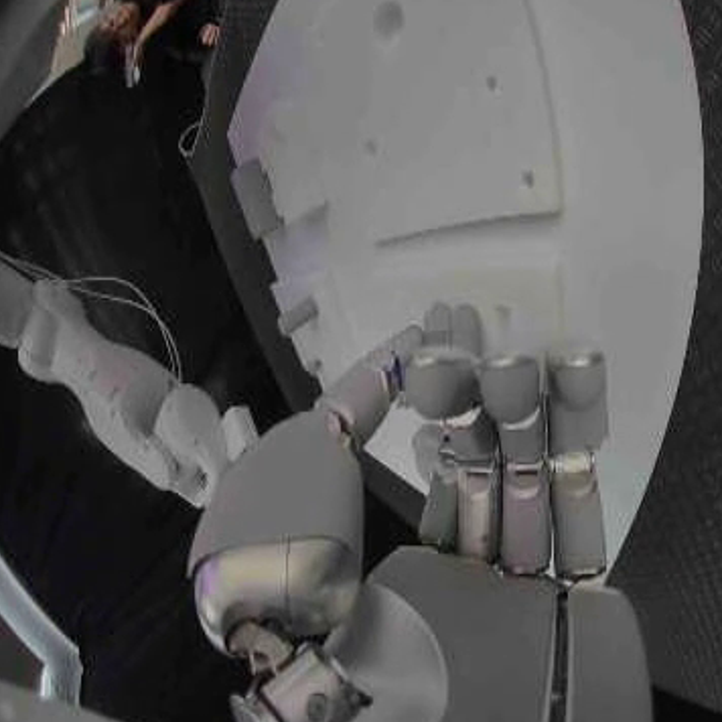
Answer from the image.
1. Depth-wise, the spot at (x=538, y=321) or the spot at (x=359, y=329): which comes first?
spot at (x=538, y=321)
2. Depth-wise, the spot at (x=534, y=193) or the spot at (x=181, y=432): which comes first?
spot at (x=534, y=193)
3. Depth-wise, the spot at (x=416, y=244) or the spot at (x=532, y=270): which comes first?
spot at (x=532, y=270)
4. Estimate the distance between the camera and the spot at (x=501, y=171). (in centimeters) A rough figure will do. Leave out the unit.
8
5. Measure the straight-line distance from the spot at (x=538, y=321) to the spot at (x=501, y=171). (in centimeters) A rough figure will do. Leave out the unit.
5
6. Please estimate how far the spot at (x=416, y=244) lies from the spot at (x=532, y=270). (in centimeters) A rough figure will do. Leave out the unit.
6
